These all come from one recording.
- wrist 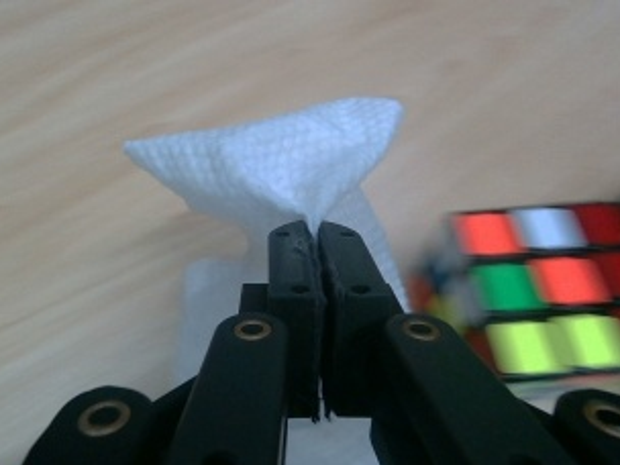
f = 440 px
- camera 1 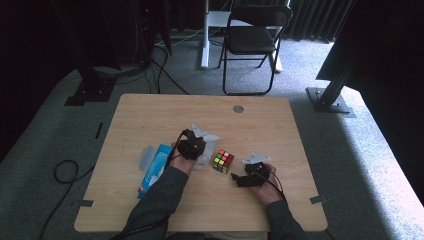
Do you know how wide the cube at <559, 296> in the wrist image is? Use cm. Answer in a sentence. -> Width-wise, the cube at <559, 296> in the wrist image comes in at 2.0 centimetres.
